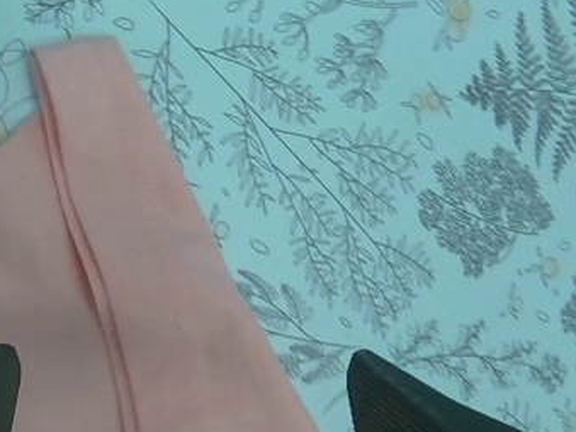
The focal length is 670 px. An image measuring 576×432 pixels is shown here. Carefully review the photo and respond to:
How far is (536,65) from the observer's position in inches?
12.84

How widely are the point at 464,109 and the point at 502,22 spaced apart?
0.150 ft

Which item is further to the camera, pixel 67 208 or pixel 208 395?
pixel 208 395

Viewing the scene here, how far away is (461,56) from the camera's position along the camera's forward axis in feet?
0.998

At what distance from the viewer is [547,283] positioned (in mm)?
320

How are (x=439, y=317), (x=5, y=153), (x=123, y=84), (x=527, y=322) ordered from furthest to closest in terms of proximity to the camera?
(x=527, y=322), (x=439, y=317), (x=123, y=84), (x=5, y=153)

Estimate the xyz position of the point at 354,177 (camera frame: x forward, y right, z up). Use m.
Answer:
(0.272, 0.025, 0.014)

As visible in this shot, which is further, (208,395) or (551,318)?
(551,318)

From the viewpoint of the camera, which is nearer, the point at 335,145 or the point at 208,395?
the point at 208,395

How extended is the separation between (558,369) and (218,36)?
0.699ft

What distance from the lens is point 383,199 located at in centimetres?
27.8

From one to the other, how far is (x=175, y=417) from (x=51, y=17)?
0.142 m

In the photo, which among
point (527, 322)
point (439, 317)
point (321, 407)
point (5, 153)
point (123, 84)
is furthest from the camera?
point (527, 322)

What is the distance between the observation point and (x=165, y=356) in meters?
0.226

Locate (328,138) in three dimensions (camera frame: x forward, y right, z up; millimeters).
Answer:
(267, 15, 29)

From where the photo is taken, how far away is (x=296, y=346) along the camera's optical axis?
0.827ft

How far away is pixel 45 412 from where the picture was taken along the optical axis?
20.3 cm

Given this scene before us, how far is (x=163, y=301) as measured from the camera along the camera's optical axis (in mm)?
226

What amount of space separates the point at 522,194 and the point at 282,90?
0.126 meters

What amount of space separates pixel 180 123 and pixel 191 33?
3.3 cm

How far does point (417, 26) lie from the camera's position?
0.294 meters

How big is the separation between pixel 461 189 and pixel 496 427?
207 millimetres

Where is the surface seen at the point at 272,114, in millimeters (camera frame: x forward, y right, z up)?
(256, -6, 37)
